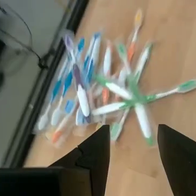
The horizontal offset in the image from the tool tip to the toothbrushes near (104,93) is three centimetres left.
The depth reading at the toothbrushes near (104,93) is thirty-one centimetres.
